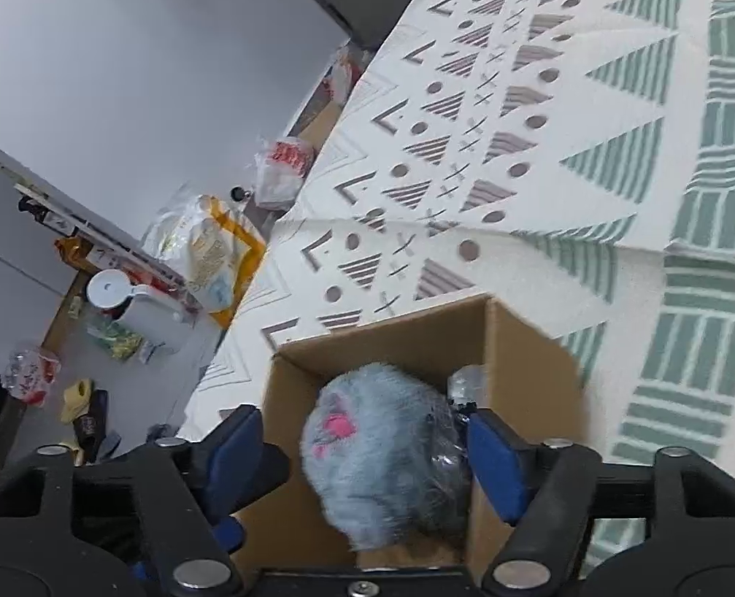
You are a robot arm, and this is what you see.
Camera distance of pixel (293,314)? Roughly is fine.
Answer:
473mm
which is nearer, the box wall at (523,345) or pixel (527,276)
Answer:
The box wall at (523,345)
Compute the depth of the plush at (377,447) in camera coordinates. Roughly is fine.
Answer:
266mm
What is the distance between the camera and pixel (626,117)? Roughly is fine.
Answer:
331mm
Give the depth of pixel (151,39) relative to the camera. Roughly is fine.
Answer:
1219mm
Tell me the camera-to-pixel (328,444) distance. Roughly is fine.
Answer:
293mm
